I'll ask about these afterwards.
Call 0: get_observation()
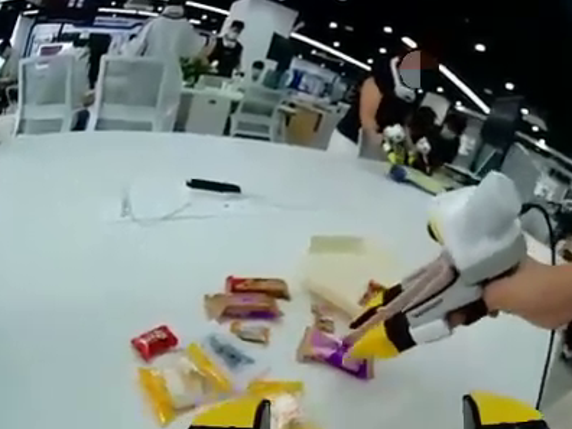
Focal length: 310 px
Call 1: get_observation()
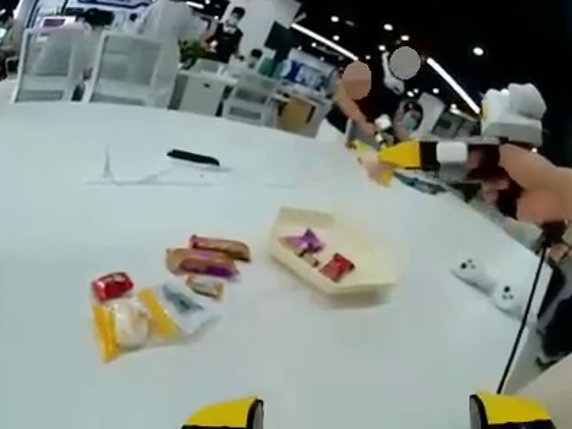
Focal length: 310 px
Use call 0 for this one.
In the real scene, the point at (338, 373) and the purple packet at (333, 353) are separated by 2.3 cm, point to point.
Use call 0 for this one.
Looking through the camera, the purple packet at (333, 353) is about 29.2 cm away.
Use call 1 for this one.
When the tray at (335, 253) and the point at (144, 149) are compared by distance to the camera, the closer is the tray at (335, 253).
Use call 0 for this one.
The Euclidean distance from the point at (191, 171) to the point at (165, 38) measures 171.9 cm.
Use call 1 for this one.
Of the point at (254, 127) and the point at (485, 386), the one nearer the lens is the point at (485, 386).
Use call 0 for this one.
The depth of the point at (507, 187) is 18.1 cm.
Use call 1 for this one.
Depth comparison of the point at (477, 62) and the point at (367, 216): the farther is the point at (477, 62).
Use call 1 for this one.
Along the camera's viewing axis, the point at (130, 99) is 160.8 cm out.
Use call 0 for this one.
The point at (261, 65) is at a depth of 438.6 cm.
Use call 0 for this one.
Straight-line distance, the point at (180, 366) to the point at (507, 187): 29.5 cm.
